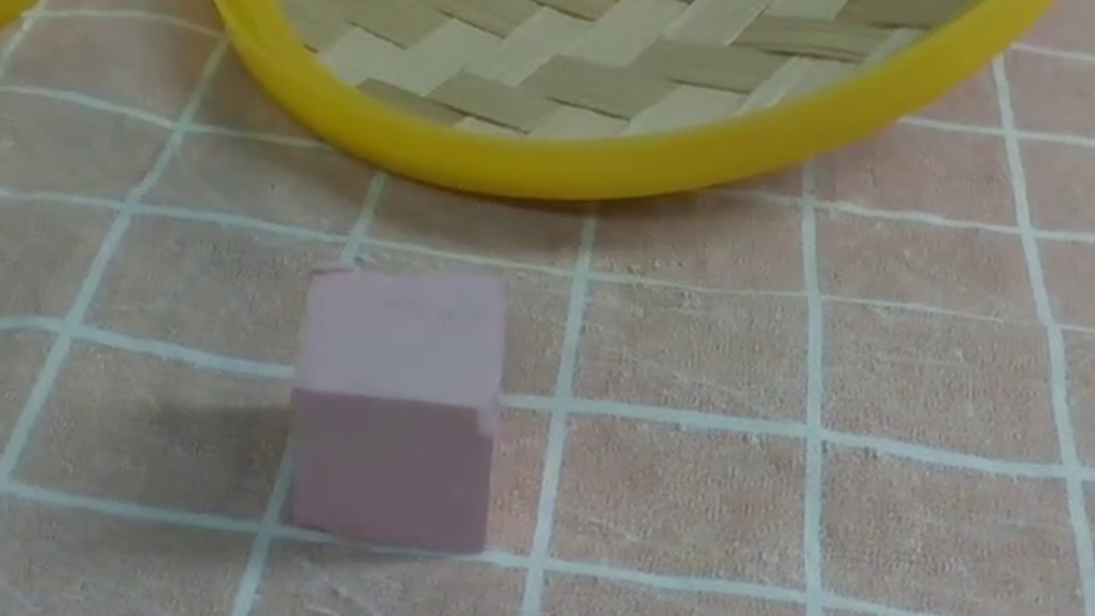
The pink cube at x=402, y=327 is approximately 3 cm in width.
